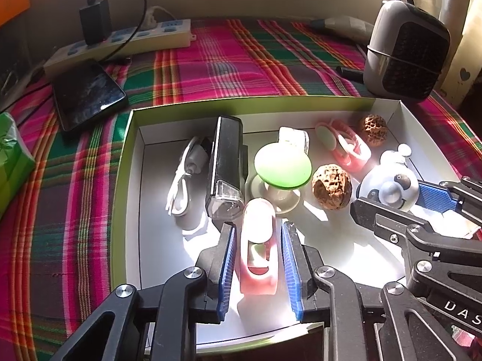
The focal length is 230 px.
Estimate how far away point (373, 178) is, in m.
0.143
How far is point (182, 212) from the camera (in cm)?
13.0
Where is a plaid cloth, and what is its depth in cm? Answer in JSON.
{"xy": [64, 193], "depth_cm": 13.0}
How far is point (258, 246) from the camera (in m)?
0.108
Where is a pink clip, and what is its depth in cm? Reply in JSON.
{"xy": [259, 240], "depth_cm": 10.9}
